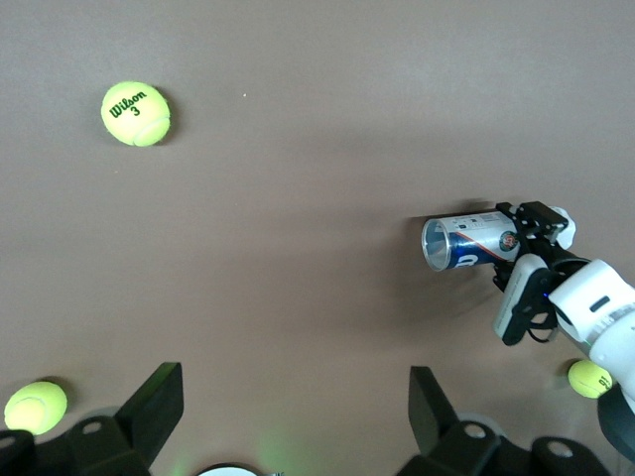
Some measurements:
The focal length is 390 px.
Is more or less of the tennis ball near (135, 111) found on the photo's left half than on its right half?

more

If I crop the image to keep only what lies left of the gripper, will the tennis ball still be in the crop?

yes

